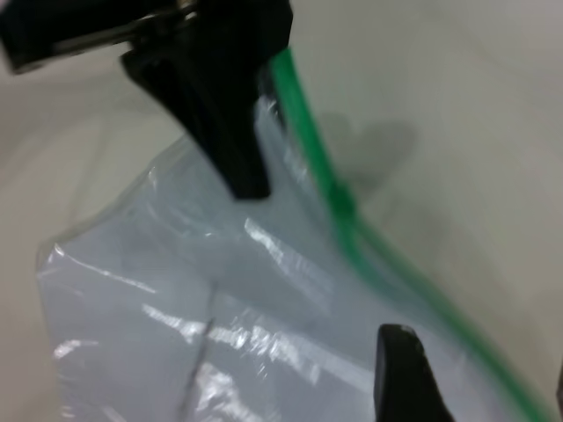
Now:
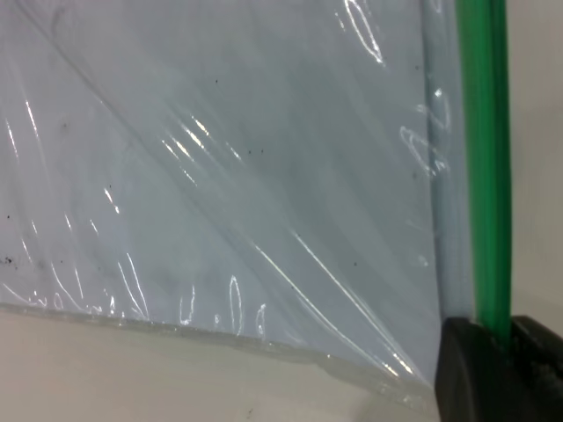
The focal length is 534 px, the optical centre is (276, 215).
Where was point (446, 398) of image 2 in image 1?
on the gripper
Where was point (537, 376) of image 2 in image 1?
on the gripper
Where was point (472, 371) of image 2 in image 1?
on the gripper
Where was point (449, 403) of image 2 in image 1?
on the gripper
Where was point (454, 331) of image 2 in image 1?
on the gripper
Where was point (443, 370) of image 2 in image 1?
on the gripper
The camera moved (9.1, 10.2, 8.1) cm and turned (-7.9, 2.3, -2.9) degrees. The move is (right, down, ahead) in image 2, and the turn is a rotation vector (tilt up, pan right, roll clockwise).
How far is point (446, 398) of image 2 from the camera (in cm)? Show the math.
Match in image 1: it moves with the camera, so can't triangulate
Depth ≈ 11.7 cm
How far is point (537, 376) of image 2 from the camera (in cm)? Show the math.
Match in image 1: it moves with the camera, so can't triangulate
Depth ≈ 11.1 cm
